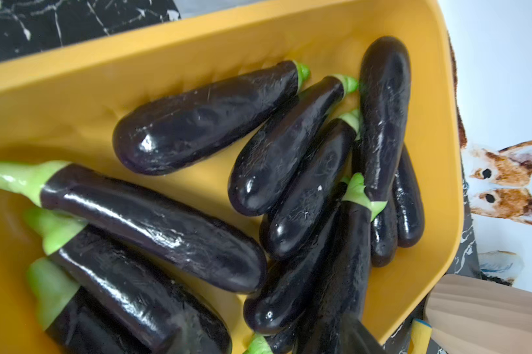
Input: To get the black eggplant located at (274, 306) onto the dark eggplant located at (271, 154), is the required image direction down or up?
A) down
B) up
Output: B
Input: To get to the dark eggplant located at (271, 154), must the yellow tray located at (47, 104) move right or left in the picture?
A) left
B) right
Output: B
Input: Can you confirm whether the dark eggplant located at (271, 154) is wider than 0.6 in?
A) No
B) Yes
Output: B
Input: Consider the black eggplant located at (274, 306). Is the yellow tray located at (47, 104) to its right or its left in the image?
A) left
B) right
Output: A
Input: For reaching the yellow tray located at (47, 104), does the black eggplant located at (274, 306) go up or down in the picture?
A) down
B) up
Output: B
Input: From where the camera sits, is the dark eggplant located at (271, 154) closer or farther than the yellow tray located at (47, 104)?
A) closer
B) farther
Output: B
